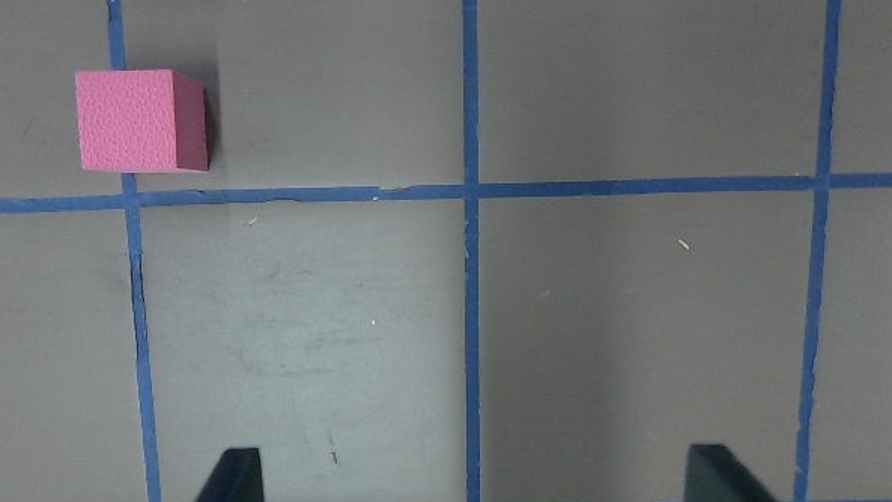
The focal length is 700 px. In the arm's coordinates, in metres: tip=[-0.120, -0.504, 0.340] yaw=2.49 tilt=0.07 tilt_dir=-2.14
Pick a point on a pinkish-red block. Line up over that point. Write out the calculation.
Pinkish-red block: pixel (142, 116)
Spot straight below the gripper: (454, 277)
Error right in the image ≈ -0.190 m
Error up in the image ≈ 0.109 m
Image right, in the arm's axes = (cos(yaw), sin(yaw)) = (cos(2.49), sin(2.49)) = (-0.795, 0.606)
Image up, in the arm's axes = (-sin(yaw), cos(yaw)) = (-0.606, -0.795)
Move = error right × image right + error up × image up = -0.190 × (-0.795, 0.606) + 0.109 × (-0.606, -0.795) = (0.085, -0.202) m
Goal = tip + move = (-0.120, -0.504) + (0.085, -0.202) = (-0.035, -0.706) m
Distance to move = √(0.085² + (-0.202)²) = 0.219 m
Lined up already (within 0.02 m)? 0.219 ≥ 0.02, so no
